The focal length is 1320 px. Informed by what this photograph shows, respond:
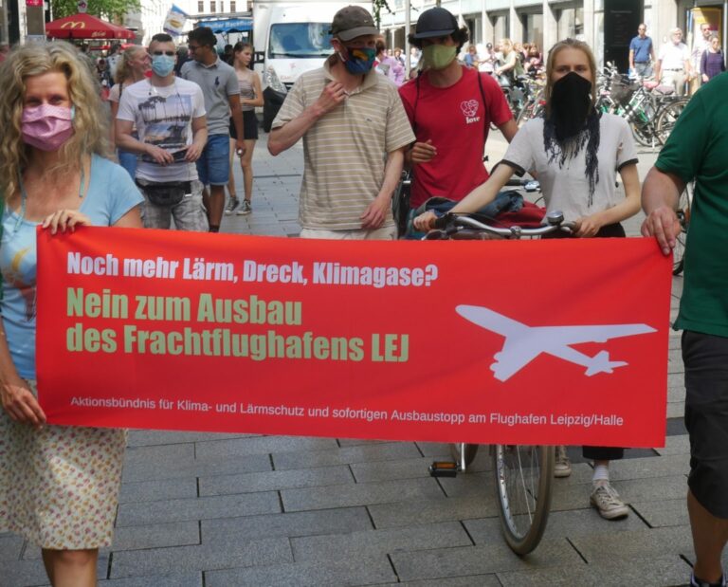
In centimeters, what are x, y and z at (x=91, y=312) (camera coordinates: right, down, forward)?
(-75, 5, 366)

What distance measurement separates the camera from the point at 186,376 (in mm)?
3721

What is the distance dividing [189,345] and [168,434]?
104 inches

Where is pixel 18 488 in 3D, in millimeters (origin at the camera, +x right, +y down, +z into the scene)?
(-906, 512, 3465)

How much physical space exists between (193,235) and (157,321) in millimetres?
258

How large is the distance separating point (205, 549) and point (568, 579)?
1.27 m

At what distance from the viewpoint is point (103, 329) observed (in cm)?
367

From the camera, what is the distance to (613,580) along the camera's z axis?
4250 mm

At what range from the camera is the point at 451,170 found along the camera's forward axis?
604 centimetres

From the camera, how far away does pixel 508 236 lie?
4562mm

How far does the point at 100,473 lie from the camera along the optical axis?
341 cm

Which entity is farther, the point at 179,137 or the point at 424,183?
the point at 179,137

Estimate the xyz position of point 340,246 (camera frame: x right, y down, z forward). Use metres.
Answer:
(-0.07, -0.13, 3.75)

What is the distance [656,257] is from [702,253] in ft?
0.44

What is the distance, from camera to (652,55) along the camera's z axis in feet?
93.6

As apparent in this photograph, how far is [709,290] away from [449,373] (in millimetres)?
755

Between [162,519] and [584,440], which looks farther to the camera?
[162,519]

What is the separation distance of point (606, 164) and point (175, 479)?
2179 mm

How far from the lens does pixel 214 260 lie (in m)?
3.71

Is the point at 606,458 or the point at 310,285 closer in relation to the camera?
the point at 310,285

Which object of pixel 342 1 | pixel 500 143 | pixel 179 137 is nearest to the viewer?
pixel 179 137

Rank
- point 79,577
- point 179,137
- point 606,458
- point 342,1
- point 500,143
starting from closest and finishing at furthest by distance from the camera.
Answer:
1. point 79,577
2. point 606,458
3. point 179,137
4. point 500,143
5. point 342,1

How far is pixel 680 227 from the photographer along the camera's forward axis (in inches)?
151
